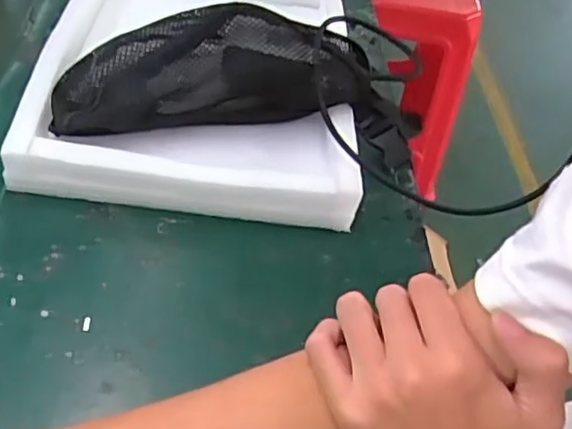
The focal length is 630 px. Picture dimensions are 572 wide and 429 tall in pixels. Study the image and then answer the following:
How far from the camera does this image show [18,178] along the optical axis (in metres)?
0.499

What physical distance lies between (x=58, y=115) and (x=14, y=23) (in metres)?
0.349

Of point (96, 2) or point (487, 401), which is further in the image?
point (96, 2)

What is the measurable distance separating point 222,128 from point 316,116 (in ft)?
0.289

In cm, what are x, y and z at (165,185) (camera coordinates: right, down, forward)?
(-9.5, -2.3, 49.6)

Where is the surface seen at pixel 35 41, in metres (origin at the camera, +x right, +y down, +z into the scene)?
(-0.276, -0.191, 0.671)

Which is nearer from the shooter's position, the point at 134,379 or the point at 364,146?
the point at 134,379

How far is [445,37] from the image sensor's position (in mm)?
1394

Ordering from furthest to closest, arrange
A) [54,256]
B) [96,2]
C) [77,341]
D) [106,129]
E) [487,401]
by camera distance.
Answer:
[96,2], [106,129], [54,256], [77,341], [487,401]

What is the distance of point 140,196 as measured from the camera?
1.663 ft

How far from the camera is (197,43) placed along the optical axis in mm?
527

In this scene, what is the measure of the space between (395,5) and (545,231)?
1147 mm

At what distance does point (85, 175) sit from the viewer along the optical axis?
1.624 feet

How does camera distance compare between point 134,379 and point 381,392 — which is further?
point 134,379

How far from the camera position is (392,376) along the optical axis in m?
0.330

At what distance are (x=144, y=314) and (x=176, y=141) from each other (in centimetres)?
16.8

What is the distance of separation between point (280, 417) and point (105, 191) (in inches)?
9.87

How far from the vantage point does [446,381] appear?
0.320 meters

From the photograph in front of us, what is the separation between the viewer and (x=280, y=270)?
505 mm

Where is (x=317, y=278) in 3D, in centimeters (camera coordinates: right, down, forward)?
(2.4, 5.0, 50.2)

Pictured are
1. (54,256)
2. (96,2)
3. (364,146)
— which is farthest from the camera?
(96,2)

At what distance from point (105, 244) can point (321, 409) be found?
0.229m

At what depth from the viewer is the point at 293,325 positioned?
462 mm
